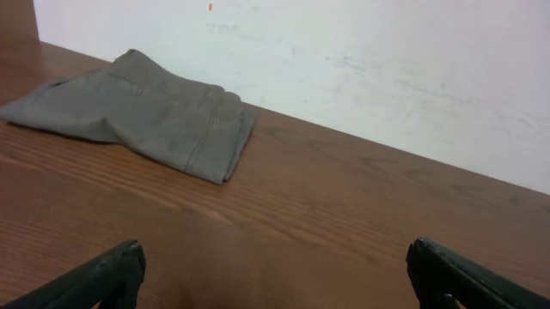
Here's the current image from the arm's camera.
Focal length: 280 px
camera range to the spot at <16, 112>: 34.8 cm.
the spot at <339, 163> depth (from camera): 50.2 cm.
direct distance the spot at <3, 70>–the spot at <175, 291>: 49.3 cm.
